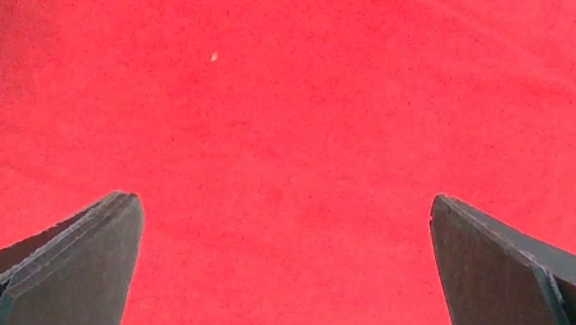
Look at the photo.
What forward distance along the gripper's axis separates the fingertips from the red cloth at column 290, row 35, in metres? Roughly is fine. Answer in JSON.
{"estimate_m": 0.18}
